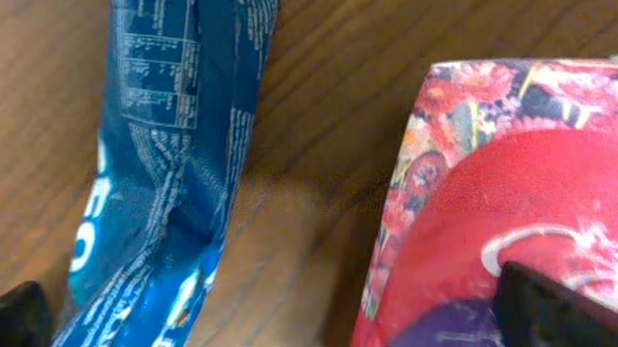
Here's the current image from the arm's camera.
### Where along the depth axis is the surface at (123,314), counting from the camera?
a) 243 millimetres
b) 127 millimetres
b

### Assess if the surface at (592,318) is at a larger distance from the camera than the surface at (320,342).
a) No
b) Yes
a

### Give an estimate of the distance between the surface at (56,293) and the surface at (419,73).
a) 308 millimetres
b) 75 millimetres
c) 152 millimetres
c

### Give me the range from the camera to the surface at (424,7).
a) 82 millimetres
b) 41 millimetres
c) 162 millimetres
c

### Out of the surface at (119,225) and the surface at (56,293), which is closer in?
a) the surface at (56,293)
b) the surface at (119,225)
b

